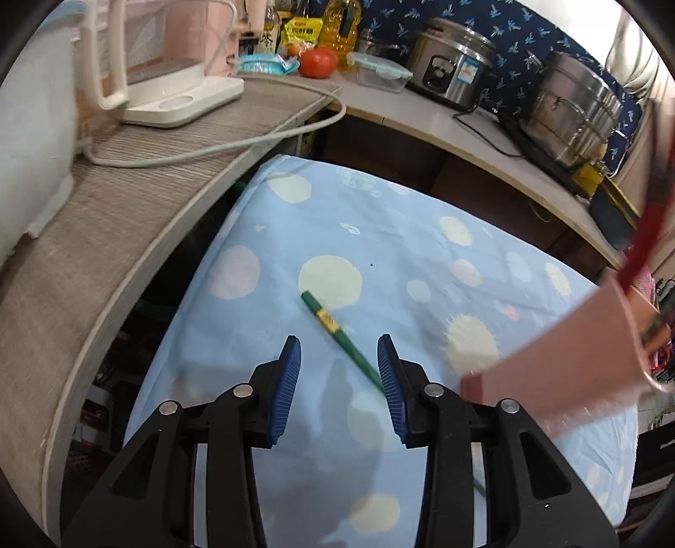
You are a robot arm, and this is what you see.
The image puts the point at 261,231 at a depth of 225 mm.
The estimated depth of the point at 430,128 from the camera is 409 mm.
Taking depth into account, the point at 430,128 and the point at 418,80 are 286 mm apart.
Between the point at 391,479 and the point at 322,93, the object deeper in the scene is the point at 322,93.
